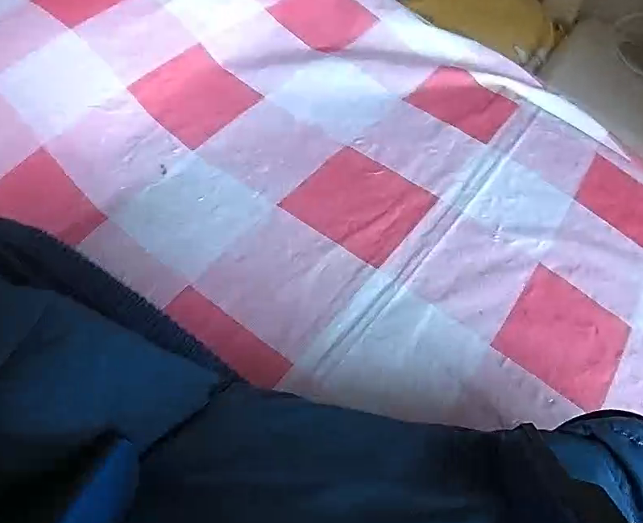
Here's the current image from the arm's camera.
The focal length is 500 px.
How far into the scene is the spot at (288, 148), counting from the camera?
Approx. 0.249 m
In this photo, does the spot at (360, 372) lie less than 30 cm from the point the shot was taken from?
Yes
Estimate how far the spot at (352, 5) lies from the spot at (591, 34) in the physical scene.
Approx. 0.638 m
